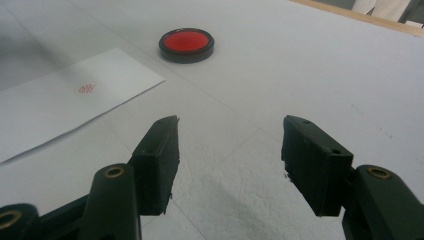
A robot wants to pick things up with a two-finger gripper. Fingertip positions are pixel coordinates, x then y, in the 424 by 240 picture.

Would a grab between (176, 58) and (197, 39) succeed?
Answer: No

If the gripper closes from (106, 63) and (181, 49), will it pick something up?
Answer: No

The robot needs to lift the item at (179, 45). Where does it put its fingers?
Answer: [[151, 50], [221, 45]]

